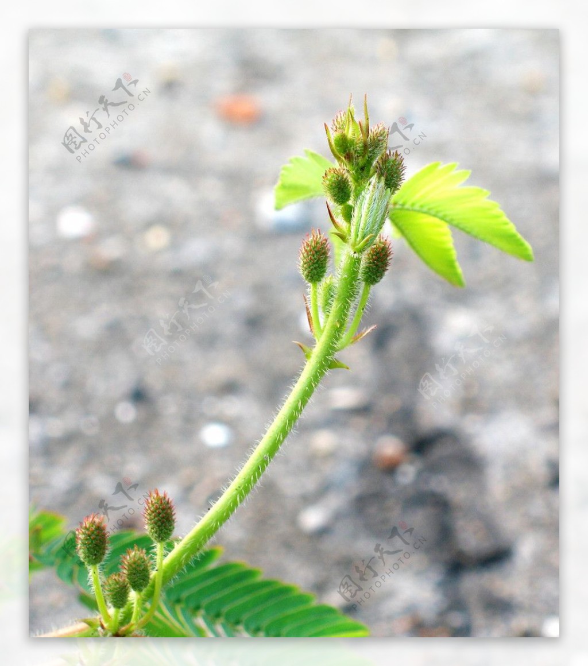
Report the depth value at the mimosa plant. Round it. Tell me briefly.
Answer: 6 inches or so.
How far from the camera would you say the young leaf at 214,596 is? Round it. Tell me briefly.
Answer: It's roughly 8 inches from the lens.
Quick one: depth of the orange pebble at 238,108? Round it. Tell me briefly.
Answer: Close to 14 inches.
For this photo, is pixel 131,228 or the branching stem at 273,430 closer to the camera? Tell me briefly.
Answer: The branching stem at 273,430.
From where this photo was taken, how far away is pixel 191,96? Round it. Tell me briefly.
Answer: That's 14 inches.
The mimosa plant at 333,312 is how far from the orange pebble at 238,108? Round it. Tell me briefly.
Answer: I get 9 inches.
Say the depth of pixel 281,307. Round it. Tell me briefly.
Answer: Its depth is about 14 inches.
